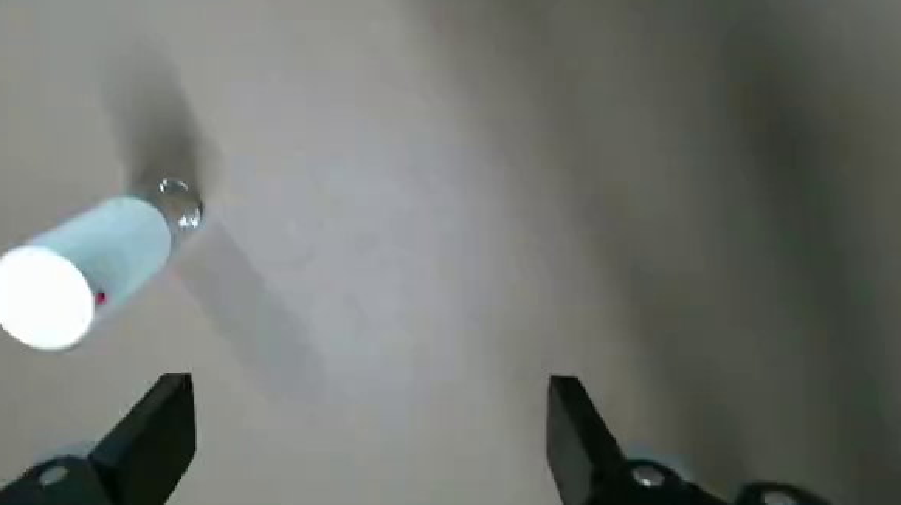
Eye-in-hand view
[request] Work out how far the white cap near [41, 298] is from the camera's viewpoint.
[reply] Estimated at 334 millimeters.
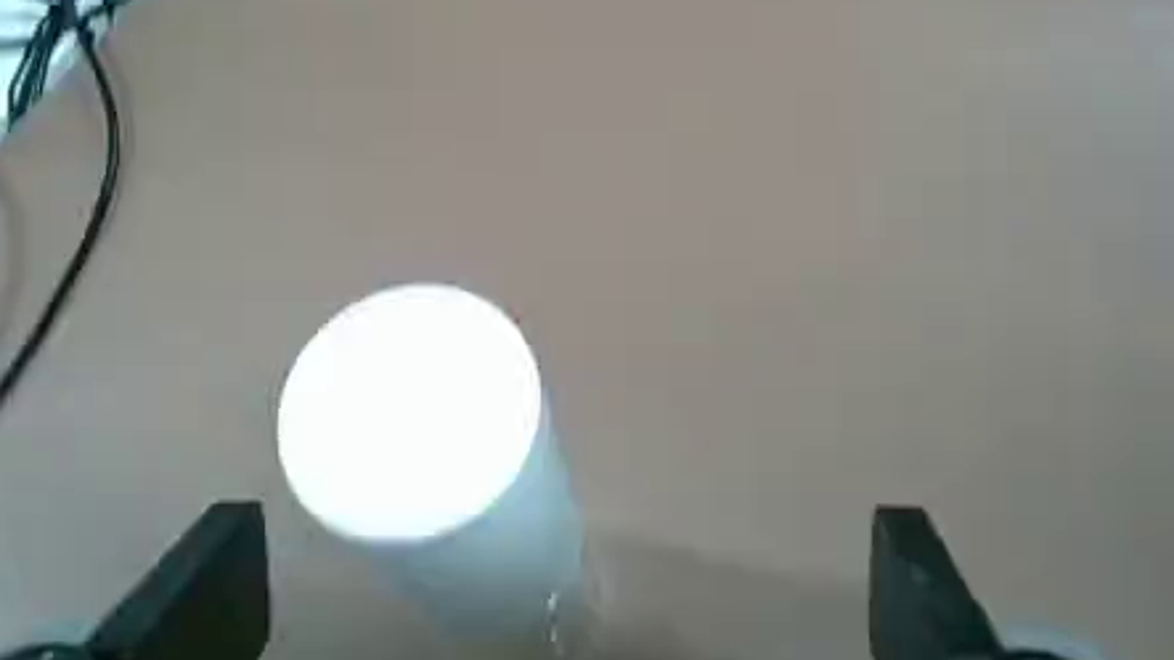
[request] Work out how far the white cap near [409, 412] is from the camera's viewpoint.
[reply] Estimated at 230 millimeters.
